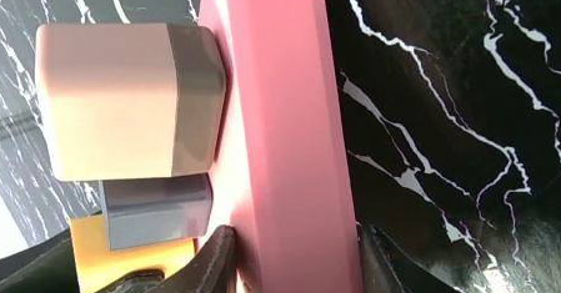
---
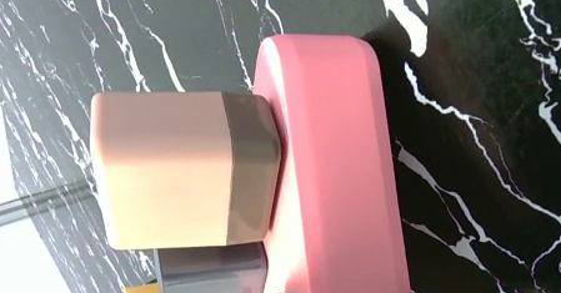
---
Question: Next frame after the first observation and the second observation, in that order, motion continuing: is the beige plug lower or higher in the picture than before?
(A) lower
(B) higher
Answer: A

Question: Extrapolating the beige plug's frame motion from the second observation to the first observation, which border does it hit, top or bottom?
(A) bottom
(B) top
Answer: B

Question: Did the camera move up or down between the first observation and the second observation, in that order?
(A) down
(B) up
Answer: B

